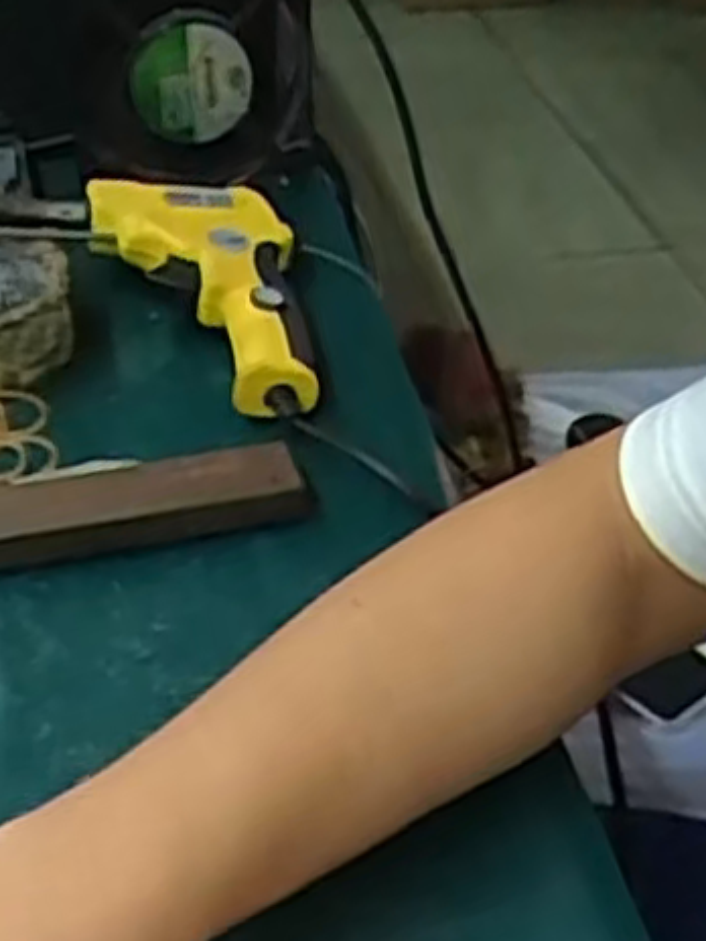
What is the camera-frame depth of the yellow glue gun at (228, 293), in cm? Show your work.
Edges: (112, 179), (311, 412)
Actual span across the line of sight ≈ 12.9 cm
Span in the image = √((311 - 112)² + (412 - 179)²) = 306 px
Focal length ≈ 1340 px
Depth = focal length · actual span / span in the image = 1340 · 12.9 / 306 = 56.5 cm
